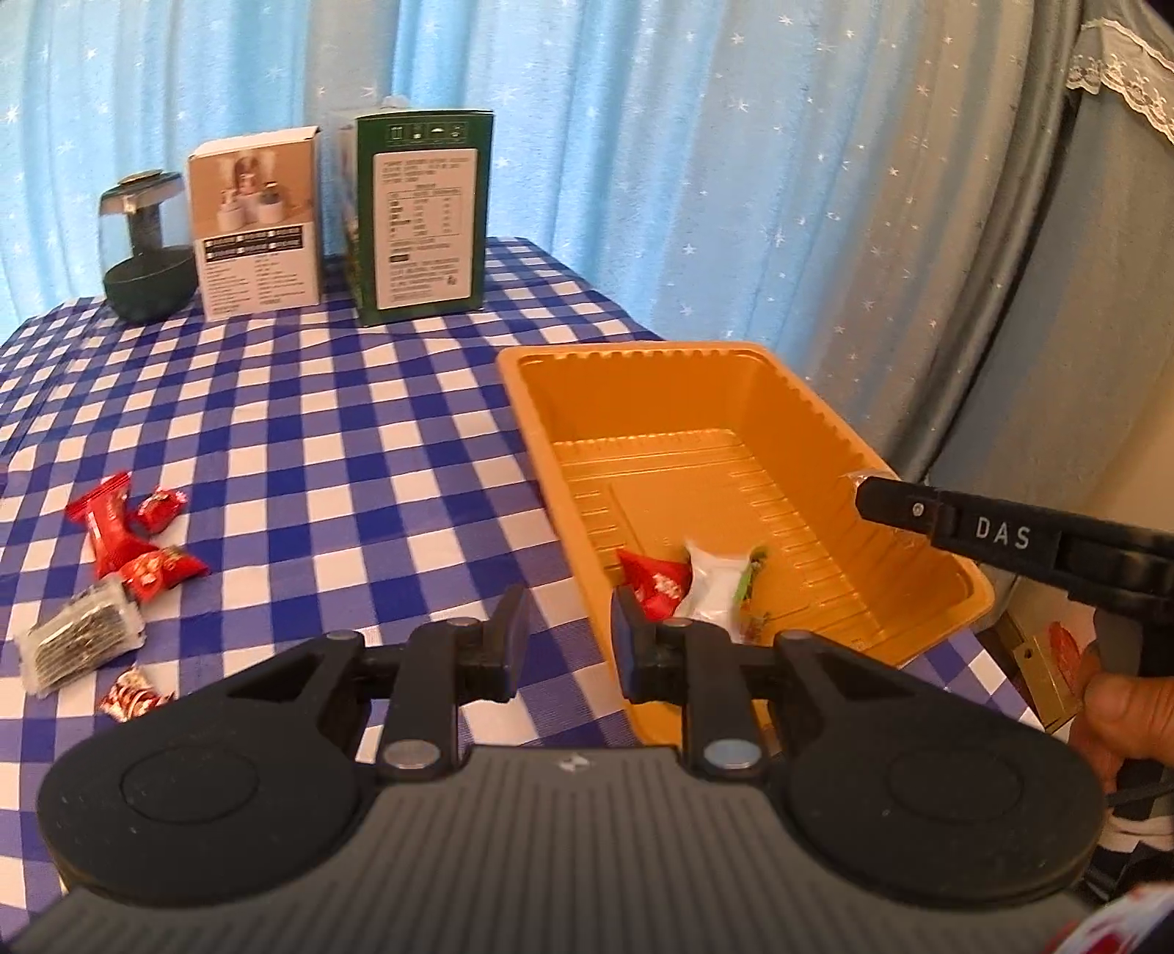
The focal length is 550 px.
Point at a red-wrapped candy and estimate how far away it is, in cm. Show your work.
Position in the image: (655, 580)
Opposite edges: (622, 581), (687, 595)
Apparent size = sqrt((687 - 622)^2 + (595 - 581)^2) = 66 px
True size: about 3.3 cm
Depth = focal length * true size / apparent size = 550 * 3.3 / 66 = 27.5 cm
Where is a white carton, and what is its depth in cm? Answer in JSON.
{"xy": [254, 228], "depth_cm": 44.5}
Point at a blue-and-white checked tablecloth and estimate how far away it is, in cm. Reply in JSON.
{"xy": [331, 456], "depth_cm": 34.6}
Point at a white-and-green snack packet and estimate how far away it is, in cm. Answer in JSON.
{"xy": [716, 584], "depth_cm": 27.0}
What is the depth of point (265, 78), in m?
0.58
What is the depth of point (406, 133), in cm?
39.1
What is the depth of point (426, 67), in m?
0.63
